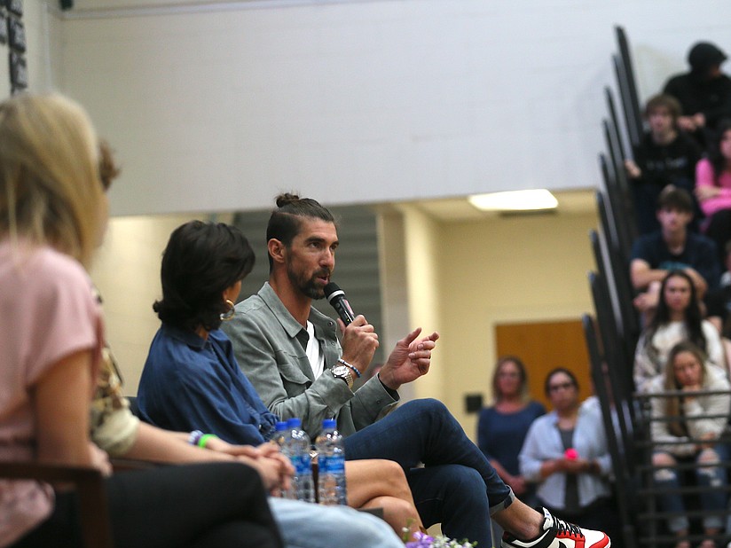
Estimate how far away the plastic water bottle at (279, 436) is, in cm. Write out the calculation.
Endpoints: (283, 421), (281, 453)
Physical size: about 6.5 cm
Apparent size = sqrt((283 - 281)^2 + (453 - 421)^2) = 32 px
Focal length: about 2620 px
Distance = focal length * physical size / apparent size = 2620 * 6.5 / 32 = 532.2 cm
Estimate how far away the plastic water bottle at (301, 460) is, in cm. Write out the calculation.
Endpoints: (295, 417), (303, 501)
Physical size: about 16.7 cm
Apparent size = sqrt((303 - 295)^2 + (501 - 417)^2) = 84 px
Distance = focal length * physical size / apparent size = 2620 * 16.7 / 84 = 520.9 cm
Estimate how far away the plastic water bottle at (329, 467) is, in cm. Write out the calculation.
Endpoints: (329, 418), (332, 504)
Physical size: about 17.0 cm
Apparent size = sqrt((332 - 329)^2 + (504 - 418)^2) = 86 px
Distance = focal length * physical size / apparent size = 2620 * 17.0 / 86 = 517.9 cm
